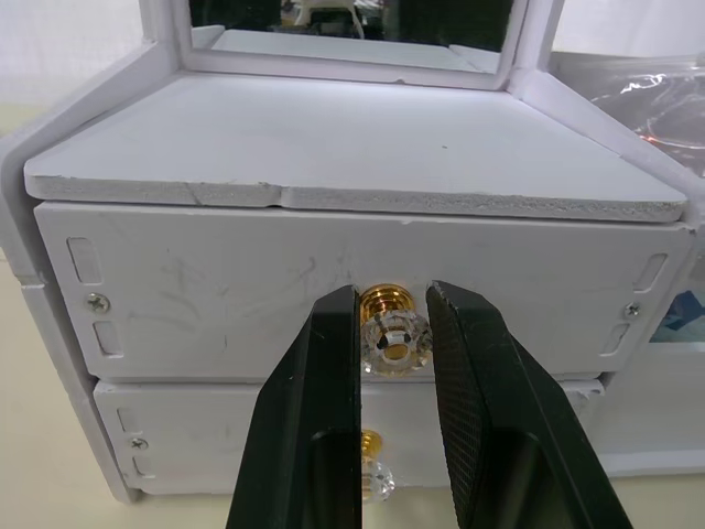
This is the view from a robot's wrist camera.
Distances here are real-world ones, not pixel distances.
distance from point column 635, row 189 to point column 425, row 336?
2.5 inches
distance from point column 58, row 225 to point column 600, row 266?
4.8 inches
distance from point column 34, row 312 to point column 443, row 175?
4.0 inches
